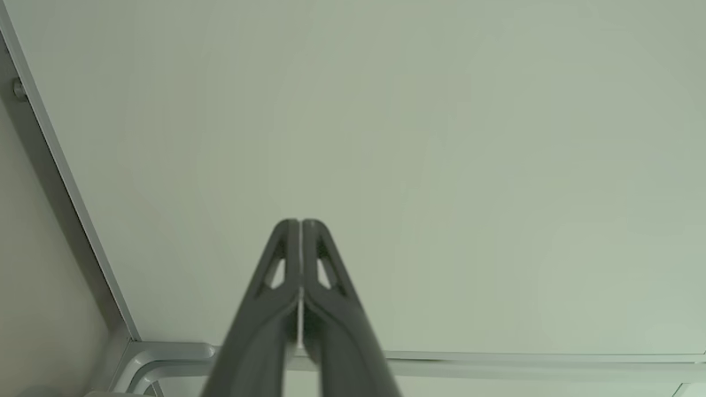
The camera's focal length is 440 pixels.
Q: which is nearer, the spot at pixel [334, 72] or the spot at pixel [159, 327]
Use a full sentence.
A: The spot at pixel [334, 72] and the spot at pixel [159, 327] differ in depth, and the closer of them is the spot at pixel [334, 72].
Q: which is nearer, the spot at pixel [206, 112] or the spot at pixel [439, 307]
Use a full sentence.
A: The spot at pixel [206, 112] and the spot at pixel [439, 307] differ in depth, and the closer of them is the spot at pixel [206, 112].
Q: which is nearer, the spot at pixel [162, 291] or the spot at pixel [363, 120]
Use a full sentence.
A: The spot at pixel [162, 291] and the spot at pixel [363, 120] differ in depth, and the closer of them is the spot at pixel [363, 120].
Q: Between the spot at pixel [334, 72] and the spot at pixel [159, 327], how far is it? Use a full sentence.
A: A straight line from the spot at pixel [159, 327] to the spot at pixel [334, 72] would be 611 mm long.
